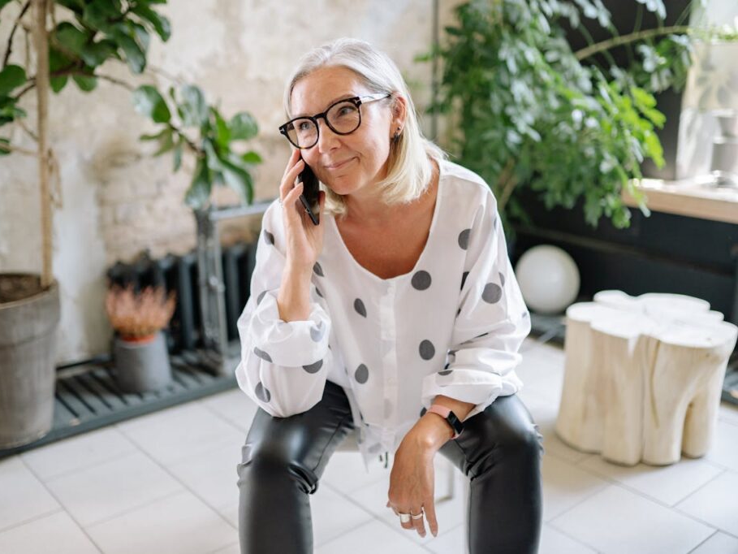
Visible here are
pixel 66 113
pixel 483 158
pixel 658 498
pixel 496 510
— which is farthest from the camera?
pixel 483 158

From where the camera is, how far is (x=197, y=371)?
3.08 m

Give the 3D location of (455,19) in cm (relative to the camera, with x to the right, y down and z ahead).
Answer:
(45, -132, 384)

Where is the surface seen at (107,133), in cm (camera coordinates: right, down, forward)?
(-103, -56, 293)

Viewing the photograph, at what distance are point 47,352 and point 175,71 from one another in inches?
49.2

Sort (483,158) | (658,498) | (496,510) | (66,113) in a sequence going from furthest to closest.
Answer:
(483,158), (66,113), (658,498), (496,510)

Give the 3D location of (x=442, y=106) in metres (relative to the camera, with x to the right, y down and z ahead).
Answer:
(0.33, -0.78, 3.40)

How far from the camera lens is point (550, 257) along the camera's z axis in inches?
139

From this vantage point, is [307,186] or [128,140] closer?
[307,186]

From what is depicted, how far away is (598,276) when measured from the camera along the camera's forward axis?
3739 millimetres

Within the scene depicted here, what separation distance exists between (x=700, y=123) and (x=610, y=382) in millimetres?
1627

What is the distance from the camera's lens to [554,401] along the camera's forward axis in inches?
112

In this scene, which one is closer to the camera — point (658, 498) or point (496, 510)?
point (496, 510)

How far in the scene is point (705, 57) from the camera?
10.1 ft

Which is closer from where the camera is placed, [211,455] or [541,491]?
[541,491]

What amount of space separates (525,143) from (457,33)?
1.91ft

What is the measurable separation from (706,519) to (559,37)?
7.17 ft

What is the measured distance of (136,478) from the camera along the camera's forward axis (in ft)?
7.76

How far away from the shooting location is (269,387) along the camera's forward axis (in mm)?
1522

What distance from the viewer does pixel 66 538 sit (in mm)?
2048

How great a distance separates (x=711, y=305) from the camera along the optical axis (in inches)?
130

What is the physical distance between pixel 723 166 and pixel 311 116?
2.34 meters

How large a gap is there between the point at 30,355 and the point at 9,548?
0.65 meters
